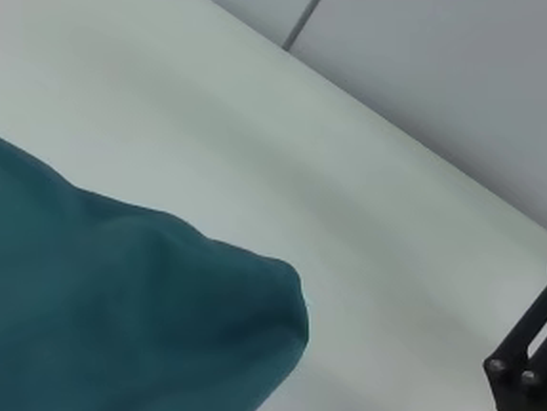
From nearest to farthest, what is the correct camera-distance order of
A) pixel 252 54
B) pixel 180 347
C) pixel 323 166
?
pixel 180 347, pixel 323 166, pixel 252 54

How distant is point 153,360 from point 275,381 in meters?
0.042

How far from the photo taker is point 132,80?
63.6 cm

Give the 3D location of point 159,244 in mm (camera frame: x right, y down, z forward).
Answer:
(-37, 13, 374)

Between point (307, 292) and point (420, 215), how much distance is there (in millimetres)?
176

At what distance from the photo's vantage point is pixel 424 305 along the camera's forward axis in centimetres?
59.5

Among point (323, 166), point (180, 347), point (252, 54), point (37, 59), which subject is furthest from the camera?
point (252, 54)

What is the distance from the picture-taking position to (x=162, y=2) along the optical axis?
30.40 inches

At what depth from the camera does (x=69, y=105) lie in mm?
565

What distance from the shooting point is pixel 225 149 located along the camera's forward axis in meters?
0.625

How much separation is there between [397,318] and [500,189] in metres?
0.280

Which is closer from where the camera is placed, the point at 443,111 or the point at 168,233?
the point at 168,233

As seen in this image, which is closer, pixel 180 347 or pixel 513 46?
pixel 180 347

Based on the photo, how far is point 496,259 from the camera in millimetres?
701

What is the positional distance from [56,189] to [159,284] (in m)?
0.053

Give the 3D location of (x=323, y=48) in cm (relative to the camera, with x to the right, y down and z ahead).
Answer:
(3.5, -11.3, 83.2)

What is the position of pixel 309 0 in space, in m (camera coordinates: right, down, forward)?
(0.026, -0.146, 0.826)

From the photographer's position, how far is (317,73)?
82.1 cm

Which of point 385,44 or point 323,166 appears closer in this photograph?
point 323,166

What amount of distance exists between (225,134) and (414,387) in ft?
0.631

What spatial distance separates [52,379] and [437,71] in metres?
0.549

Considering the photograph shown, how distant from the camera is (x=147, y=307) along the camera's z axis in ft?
1.194

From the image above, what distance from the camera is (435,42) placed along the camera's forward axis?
806 millimetres
